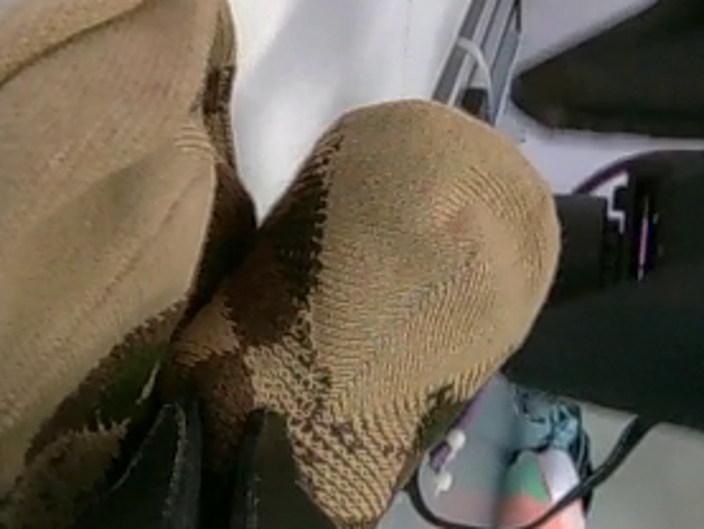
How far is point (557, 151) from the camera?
2.327 feet

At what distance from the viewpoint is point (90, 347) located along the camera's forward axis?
0.110m

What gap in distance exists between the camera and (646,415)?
206 millimetres

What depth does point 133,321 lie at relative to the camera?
11.5 centimetres

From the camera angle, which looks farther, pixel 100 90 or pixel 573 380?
pixel 573 380

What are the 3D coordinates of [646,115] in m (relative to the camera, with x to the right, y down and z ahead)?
(0.046, -0.023, 0.163)

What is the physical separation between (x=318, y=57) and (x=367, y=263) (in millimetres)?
123

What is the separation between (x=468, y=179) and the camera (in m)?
0.152

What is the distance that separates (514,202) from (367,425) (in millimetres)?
41

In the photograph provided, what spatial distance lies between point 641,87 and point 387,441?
0.070 m

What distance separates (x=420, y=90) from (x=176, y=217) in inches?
10.99

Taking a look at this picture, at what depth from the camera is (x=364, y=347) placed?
147 mm

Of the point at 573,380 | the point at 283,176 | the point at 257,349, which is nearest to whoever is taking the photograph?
the point at 257,349

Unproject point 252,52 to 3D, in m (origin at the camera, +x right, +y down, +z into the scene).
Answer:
(-0.021, -0.044, 0.210)

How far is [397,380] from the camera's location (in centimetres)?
15.1

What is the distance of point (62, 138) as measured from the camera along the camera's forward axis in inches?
4.15

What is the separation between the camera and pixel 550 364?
8.51 inches

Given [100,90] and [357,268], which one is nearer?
[100,90]

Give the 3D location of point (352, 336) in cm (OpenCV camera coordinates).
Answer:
(0.0, 1.1, 14.6)

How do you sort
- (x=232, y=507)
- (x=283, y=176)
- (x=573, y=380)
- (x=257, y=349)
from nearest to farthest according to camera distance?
(x=232, y=507) → (x=257, y=349) → (x=573, y=380) → (x=283, y=176)

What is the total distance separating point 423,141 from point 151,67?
51 millimetres

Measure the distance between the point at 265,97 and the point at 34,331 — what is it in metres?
0.126

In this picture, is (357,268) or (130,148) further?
(357,268)
